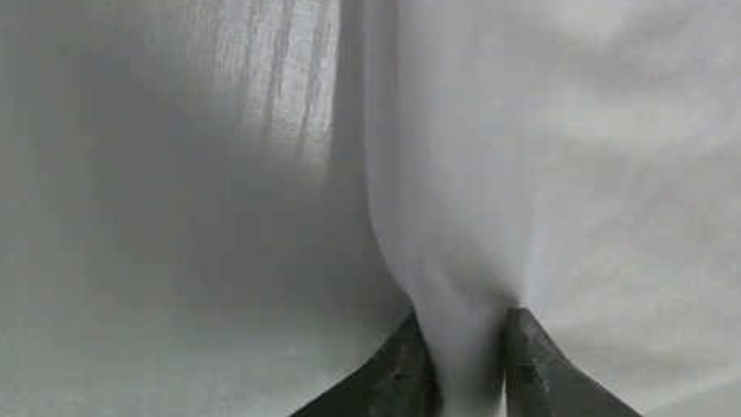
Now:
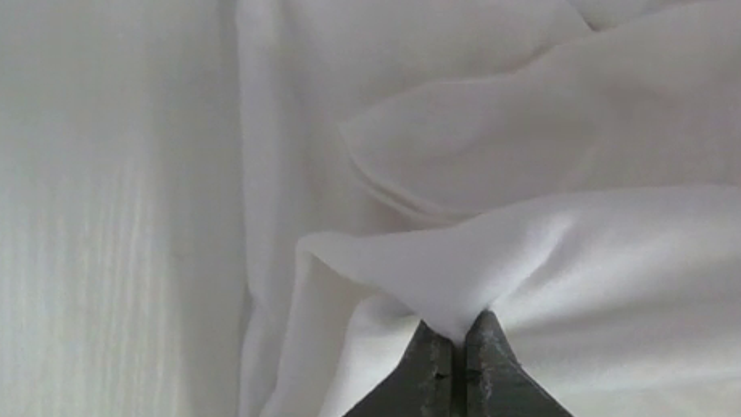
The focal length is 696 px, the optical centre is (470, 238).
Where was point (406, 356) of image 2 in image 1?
on the gripper
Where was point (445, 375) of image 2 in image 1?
on the gripper
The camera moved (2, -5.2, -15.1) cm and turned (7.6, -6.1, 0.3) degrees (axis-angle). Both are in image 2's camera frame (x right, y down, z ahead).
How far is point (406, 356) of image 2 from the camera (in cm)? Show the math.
Match in image 1: it moves with the camera, so can't triangulate
Depth by eye ~ 11.3 cm
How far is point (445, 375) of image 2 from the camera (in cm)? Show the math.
Match in image 1: it moves with the camera, so can't triangulate
Depth by eye ~ 10.4 cm
